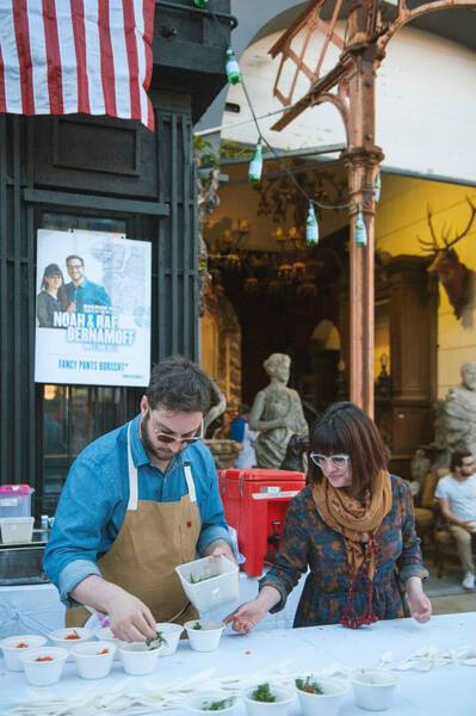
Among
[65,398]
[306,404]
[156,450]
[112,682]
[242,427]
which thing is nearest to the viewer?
[112,682]

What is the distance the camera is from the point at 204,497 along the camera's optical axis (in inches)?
106

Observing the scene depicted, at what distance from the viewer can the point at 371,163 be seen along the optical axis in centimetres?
656

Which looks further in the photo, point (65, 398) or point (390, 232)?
point (390, 232)

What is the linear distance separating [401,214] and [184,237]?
285 inches

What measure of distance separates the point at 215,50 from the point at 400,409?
716cm

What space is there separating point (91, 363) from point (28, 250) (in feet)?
3.15

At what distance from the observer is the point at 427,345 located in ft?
38.2

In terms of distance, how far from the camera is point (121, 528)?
7.95 ft

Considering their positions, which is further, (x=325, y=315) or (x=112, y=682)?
(x=325, y=315)

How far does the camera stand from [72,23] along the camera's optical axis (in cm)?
473

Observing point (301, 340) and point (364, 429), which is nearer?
point (364, 429)

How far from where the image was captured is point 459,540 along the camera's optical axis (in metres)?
7.46

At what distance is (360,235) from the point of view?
254 inches

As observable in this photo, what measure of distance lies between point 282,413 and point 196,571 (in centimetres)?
518

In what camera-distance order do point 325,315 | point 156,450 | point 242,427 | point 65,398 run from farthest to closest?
point 325,315 > point 242,427 > point 65,398 > point 156,450

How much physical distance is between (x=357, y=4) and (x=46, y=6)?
119 inches

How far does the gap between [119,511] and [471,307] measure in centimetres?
974

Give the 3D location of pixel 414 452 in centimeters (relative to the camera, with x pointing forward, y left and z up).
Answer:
(1099, -281, -151)

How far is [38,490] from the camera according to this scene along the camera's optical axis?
5.18 metres

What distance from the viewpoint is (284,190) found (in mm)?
10859

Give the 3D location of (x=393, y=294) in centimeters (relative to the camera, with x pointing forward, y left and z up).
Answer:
(1173, -263, 108)

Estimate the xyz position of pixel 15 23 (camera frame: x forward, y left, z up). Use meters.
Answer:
(4.62, 1.49, 2.24)
